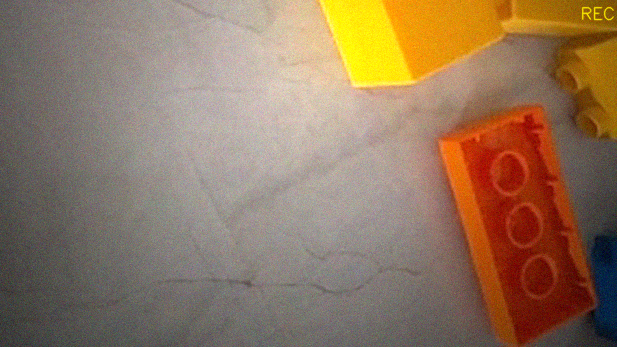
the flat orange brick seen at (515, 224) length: 6.5 centimeters
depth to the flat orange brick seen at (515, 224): 25.1 centimeters
